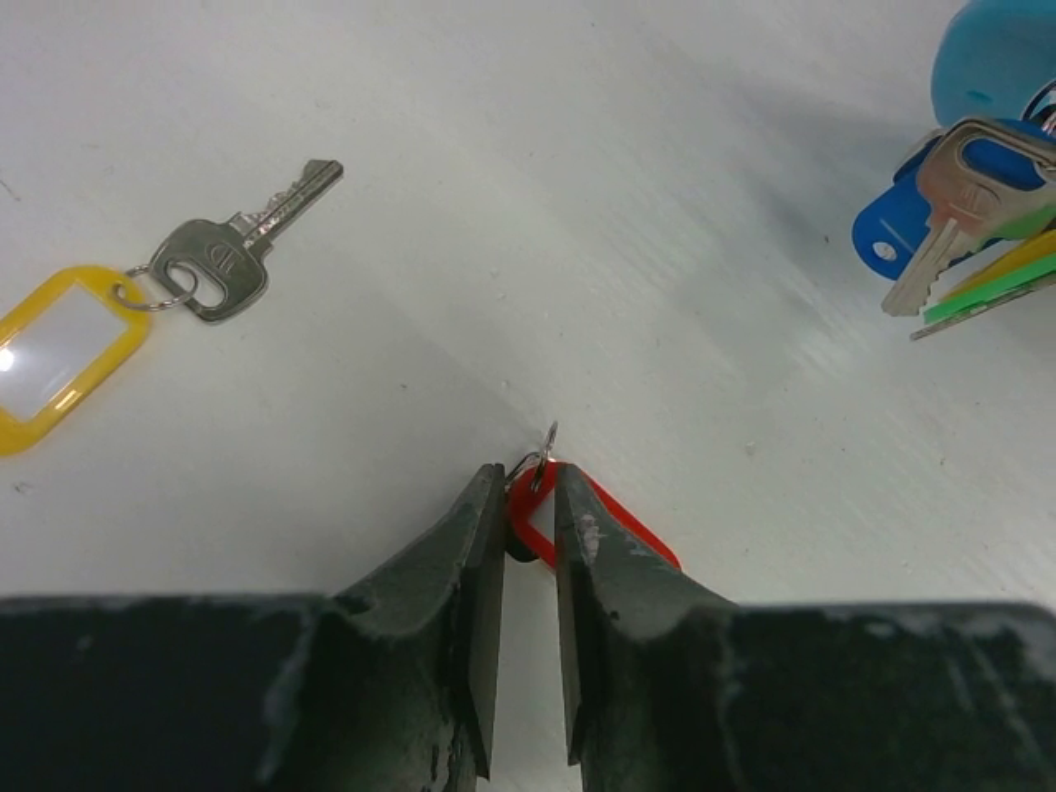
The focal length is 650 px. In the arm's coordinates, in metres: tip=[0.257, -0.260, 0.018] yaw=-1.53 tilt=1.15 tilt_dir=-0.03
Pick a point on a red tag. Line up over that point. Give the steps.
Red tag: at (538, 540)
Going straight down, the gripper lands at: (523, 482)
Error right in the picture ≈ 0.003 m
Error up in the picture ≈ -0.013 m
Picture right, in the arm's axes = (cos(yaw), sin(yaw)) = (cos(-1.53), sin(-1.53)) = (0.041, -0.999)
Picture up, in the arm's axes = (-sin(yaw), cos(yaw)) = (0.999, 0.041)
Move = error right × picture right + error up × picture up = 0.003 × (0.041, -0.999) + (-0.013) × (0.999, 0.041) = (-0.013, -0.004) m
Goal = tip + move = (0.257, -0.260) + (-0.013, -0.004) = (0.244, -0.264) m
Distance to move = √((-0.013)² + (-0.004)²) = 0.014 m
Already lined up (within 0.02 m)? 0.014 < 0.02, so yes
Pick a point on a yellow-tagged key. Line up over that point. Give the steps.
Yellow-tagged key: at (216, 273)
Going straight down, the gripper lands at: (523, 482)
Error right in the picture ≈ -0.075 m
Error up in the picture ≈ 0.049 m
Picture right, in the arm's axes = (cos(yaw), sin(yaw)) = (cos(-1.53), sin(-1.53)) = (0.041, -0.999)
Picture up, in the arm's axes = (-sin(yaw), cos(yaw)) = (0.999, 0.041)
Move = error right × picture right + error up × picture up = -0.075 × (0.041, -0.999) + 0.049 × (0.999, 0.041) = (0.046, 0.077) m
Goal = tip + move = (0.257, -0.260) + (0.046, 0.077) = (0.303, -0.183) m
Distance to move = √(0.046² + 0.077²) = 0.090 m
Already lined up (within 0.02 m)? 0.090 ≥ 0.02, so no
